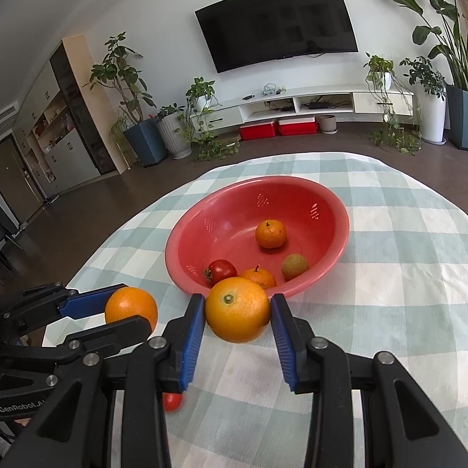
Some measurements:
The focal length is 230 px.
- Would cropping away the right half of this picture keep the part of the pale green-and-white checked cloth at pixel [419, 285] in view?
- No
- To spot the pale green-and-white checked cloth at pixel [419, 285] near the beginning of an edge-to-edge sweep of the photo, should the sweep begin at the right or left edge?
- Right
